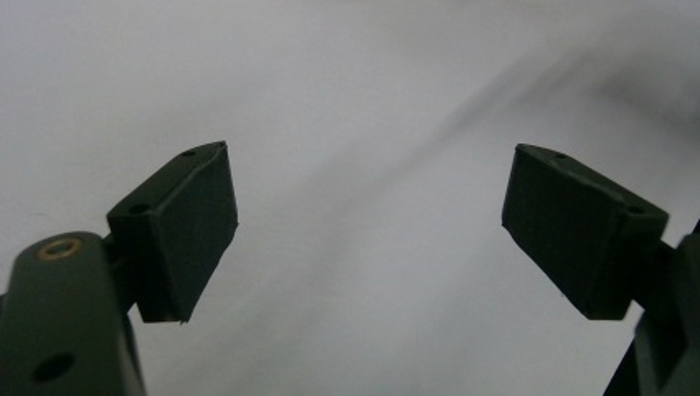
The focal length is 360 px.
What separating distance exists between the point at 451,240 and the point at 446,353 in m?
0.057

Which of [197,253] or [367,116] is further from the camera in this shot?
[367,116]

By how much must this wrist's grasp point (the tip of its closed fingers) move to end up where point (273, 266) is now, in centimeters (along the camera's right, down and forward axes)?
(-4.0, 3.6, 5.8)

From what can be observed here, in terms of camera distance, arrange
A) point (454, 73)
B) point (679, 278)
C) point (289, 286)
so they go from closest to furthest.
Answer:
point (679, 278)
point (289, 286)
point (454, 73)

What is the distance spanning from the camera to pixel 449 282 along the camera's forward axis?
0.182 metres

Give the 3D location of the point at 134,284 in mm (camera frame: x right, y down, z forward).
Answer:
(-43, 17, 71)

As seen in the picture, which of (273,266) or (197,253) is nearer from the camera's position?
(197,253)

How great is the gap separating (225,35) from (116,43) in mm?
59

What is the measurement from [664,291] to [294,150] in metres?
0.161

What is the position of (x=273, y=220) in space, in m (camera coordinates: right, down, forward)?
(-0.038, 0.011, 0.175)

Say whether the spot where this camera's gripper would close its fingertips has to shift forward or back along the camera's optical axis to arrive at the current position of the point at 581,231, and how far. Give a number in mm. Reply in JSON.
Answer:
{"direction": "back", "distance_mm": 28}

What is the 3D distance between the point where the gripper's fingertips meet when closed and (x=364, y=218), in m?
0.080

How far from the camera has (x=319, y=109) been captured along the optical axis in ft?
0.686

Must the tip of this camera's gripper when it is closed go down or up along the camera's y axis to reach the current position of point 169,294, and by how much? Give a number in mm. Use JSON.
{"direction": "down", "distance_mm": 24}

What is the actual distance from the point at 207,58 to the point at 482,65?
18.6cm

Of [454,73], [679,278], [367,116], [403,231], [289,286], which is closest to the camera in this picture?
[679,278]

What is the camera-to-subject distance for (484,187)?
0.697 feet

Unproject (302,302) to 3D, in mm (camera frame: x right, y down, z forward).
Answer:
(-21, 47, 162)

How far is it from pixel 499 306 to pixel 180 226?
0.535 feet

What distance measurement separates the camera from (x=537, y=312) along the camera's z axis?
186mm

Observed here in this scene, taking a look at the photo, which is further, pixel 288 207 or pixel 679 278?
pixel 288 207

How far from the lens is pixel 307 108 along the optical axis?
0.208m

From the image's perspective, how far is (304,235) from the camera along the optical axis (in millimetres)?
175

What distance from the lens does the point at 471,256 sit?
0.191m

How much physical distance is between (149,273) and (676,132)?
0.366 meters

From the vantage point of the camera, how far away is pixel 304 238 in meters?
0.175

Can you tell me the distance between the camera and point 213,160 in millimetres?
90
